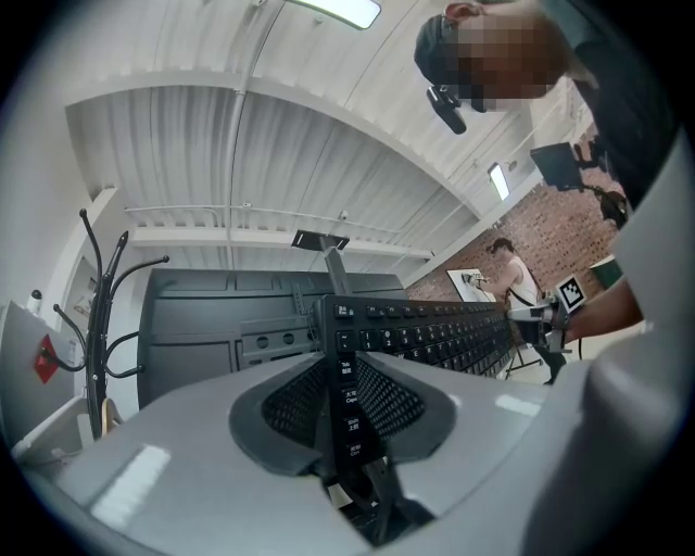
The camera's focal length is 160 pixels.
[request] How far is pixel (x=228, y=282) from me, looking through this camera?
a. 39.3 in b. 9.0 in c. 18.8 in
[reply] c. 18.8 in
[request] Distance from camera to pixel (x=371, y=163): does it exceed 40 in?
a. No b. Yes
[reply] b. Yes
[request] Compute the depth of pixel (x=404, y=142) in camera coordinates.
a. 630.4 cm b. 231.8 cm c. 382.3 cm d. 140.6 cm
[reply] d. 140.6 cm
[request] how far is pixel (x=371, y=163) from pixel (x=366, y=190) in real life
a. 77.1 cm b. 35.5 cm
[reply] b. 35.5 cm
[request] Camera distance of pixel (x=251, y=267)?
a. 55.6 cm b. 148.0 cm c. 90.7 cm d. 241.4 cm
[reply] d. 241.4 cm
